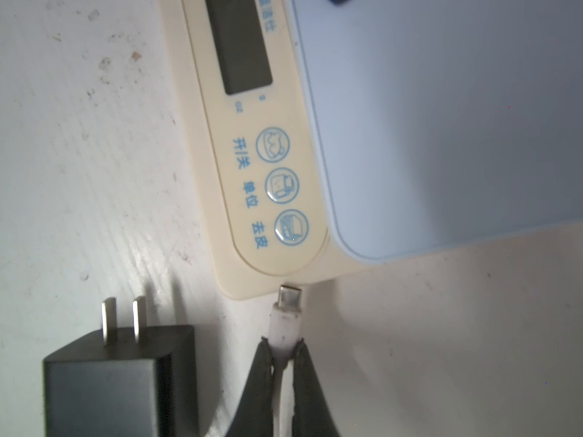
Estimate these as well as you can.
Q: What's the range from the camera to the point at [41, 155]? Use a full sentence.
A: Measured from the camera, the point at [41, 155] is 4.2 inches away.
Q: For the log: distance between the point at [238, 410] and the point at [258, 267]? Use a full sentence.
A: A straight line from the point at [238, 410] to the point at [258, 267] would be 1.6 inches long.
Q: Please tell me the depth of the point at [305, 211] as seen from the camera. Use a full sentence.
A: Relative to the camera, the point at [305, 211] sits at a depth of 3.5 inches.
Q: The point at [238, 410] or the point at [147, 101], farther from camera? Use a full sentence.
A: Of the point at [238, 410] and the point at [147, 101], the one with the larger depth is the point at [147, 101].
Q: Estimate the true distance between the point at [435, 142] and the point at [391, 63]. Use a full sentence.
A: A string stretched from the point at [435, 142] to the point at [391, 63] would measure 1.1 inches.
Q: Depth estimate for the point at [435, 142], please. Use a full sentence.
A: From the viewpoint of this photo, the point at [435, 142] is 3.1 inches away.
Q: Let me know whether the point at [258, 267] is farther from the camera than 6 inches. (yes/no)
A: No.
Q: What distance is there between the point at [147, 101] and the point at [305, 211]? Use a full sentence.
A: The point at [305, 211] lies at a distance from the point at [147, 101] of about 3.4 inches.
